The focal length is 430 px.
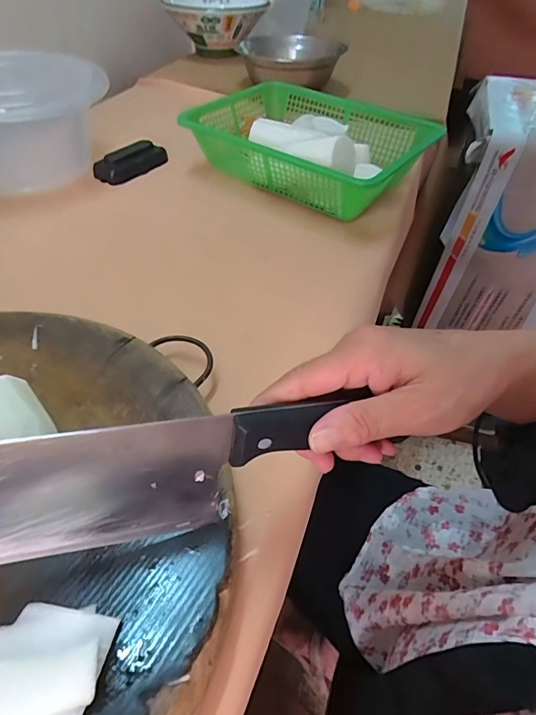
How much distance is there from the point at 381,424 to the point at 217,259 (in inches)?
18.73

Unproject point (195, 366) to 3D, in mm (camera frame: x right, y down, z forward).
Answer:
(-65, 8, 381)

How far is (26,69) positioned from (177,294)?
34.5 cm

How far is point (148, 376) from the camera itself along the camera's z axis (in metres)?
0.317

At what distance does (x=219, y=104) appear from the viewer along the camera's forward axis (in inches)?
25.08

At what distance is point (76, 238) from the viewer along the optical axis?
0.599 meters

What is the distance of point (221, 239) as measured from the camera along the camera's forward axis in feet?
2.000

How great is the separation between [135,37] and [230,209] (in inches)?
26.44

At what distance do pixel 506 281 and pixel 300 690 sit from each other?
827mm

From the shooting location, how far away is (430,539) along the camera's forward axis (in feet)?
1.332

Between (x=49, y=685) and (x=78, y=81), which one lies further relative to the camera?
(x=78, y=81)

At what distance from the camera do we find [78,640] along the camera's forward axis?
19.9 cm

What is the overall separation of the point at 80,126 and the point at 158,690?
64.6cm

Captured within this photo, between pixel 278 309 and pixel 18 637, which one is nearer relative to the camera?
pixel 18 637

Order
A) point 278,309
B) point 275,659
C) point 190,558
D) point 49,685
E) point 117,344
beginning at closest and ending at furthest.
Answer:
point 49,685 < point 190,558 < point 117,344 < point 278,309 < point 275,659

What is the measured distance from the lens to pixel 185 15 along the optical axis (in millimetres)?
945

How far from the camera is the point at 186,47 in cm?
106.2

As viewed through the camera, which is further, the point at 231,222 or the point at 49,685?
the point at 231,222

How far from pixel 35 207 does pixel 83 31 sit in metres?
0.532

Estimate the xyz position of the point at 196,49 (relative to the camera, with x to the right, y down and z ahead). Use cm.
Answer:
(-17.5, -75.4, 105.1)

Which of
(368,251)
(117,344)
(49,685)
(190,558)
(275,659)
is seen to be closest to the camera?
(49,685)

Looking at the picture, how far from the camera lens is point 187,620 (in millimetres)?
212

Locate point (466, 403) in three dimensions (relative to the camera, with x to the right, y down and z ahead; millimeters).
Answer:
(95, 22, 205)
